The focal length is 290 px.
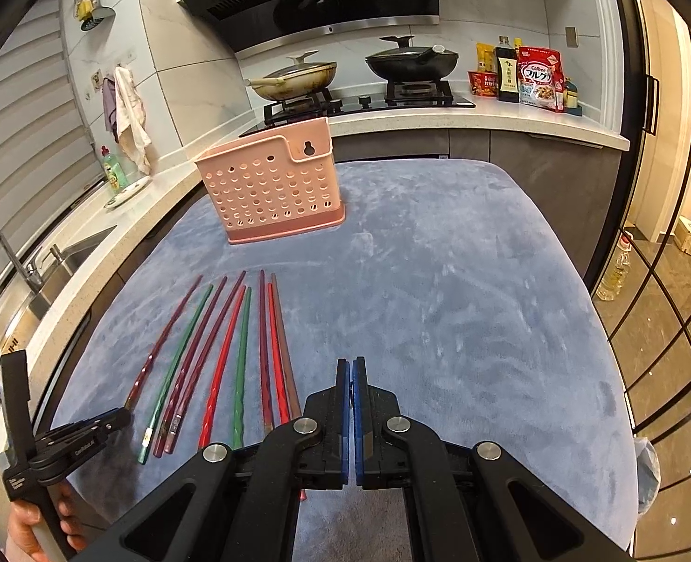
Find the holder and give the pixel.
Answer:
(270, 192)

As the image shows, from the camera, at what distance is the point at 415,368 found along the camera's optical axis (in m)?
0.23

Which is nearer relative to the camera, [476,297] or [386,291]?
[476,297]

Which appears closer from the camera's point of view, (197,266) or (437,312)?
(437,312)

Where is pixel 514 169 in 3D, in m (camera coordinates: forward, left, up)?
(0.704, -0.494, 0.336)

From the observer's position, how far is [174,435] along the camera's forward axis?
0.21 meters

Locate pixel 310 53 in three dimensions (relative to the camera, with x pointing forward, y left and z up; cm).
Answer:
(74.1, 11.9, 76.3)

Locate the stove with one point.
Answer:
[354, 104]

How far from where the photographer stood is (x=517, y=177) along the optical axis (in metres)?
0.72

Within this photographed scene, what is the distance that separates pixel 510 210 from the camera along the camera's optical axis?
368 millimetres

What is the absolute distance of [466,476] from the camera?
2.35 inches

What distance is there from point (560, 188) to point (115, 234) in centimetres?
123.0

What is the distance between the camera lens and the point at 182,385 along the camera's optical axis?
0.816ft

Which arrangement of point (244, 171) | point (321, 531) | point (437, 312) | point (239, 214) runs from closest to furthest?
point (321, 531)
point (437, 312)
point (244, 171)
point (239, 214)

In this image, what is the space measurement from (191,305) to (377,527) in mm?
323

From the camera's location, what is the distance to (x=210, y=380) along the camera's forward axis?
0.25m

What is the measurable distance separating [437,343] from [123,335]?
410mm

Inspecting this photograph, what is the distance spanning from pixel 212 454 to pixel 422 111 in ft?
2.75

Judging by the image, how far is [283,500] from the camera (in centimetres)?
4.9
